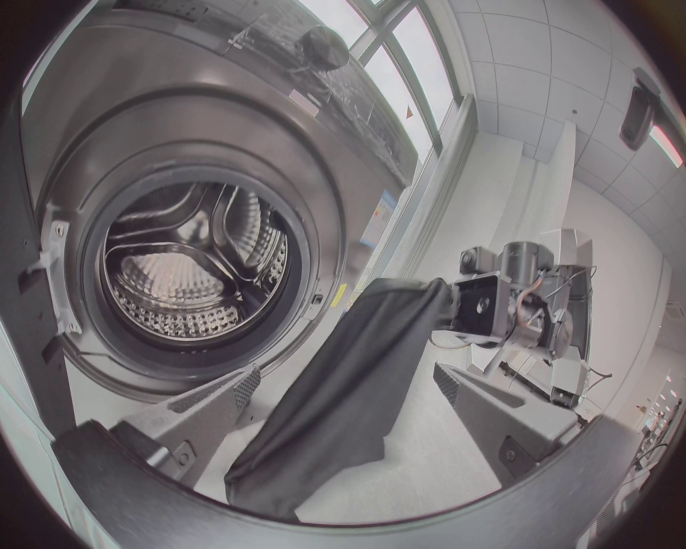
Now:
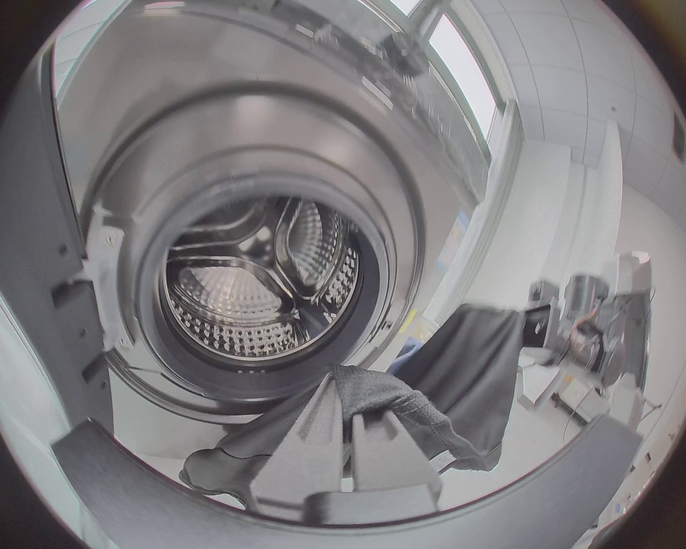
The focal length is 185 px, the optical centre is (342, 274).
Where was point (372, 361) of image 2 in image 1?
[309, 333]
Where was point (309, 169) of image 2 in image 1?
[224, 158]
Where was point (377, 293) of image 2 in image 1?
[300, 270]
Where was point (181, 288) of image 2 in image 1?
[124, 278]
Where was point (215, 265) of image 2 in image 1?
[157, 251]
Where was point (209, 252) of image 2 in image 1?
[150, 238]
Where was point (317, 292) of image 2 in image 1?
[258, 274]
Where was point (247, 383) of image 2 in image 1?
[189, 362]
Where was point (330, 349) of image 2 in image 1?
[266, 325]
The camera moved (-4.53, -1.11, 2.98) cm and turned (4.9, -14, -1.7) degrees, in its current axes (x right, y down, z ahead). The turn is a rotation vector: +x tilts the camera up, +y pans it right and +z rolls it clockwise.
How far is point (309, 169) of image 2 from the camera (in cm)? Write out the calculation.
Same point in image 1: (224, 158)
Lens distortion: too large to triangulate
Estimated depth ≈ 15.3 cm
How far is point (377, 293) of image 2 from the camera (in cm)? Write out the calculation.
Same point in image 1: (300, 270)
Lens distortion: small
Corrected for the turn = (300, 270) rotated by (-4.9, 14, 1.7) degrees = (346, 285)
Parallax in x = 346 - 377 = -31 px
Pixels from centre = 346 - 342 = 4 px
Depth = (focal length * move right - pixels from centre * move ahead) / parallax = (185 * (-4.53) - 4 * 2.98) / (-31) = (-838.05 - 11.92) / (-31) = -849.97 / (-31) = 27.4 cm
